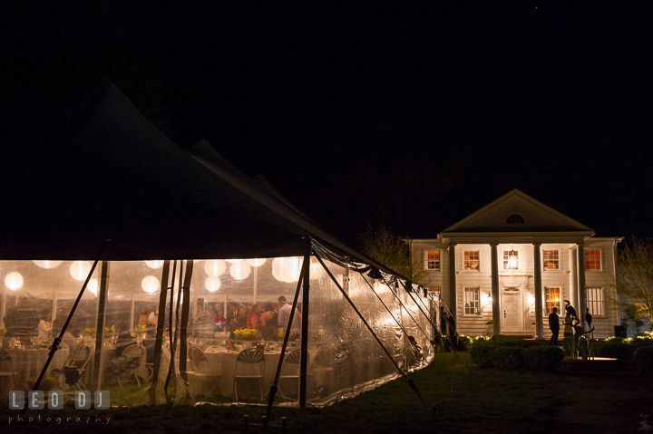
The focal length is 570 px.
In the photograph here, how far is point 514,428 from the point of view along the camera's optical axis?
6.56 m

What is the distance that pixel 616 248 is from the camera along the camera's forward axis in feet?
84.2

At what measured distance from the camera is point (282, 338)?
24.4ft

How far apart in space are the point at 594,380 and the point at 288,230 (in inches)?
301

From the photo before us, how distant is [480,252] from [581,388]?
640 inches

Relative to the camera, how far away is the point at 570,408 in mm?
8023

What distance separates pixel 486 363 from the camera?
1301 cm

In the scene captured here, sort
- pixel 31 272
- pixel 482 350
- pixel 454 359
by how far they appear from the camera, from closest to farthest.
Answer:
pixel 31 272
pixel 482 350
pixel 454 359

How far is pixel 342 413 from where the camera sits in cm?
707

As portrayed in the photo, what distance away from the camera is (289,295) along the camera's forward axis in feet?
24.8

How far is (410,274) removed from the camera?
25.1 metres

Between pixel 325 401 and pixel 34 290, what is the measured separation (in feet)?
13.6

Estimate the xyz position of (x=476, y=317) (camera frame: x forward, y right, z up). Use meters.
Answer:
(25.39, 6.71, -4.50)

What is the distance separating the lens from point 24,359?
7375mm

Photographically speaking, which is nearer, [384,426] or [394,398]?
[384,426]

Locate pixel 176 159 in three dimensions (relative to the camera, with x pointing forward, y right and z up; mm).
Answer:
(8234, -2176, 841)

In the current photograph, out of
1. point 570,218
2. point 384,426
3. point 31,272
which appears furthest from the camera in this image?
point 570,218

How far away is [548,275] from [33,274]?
2303cm

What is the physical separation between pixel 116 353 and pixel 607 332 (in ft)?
77.2

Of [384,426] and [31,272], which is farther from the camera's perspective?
[31,272]

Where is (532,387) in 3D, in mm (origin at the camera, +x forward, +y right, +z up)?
(9961, 3618, -2990)

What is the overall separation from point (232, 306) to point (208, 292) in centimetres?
42
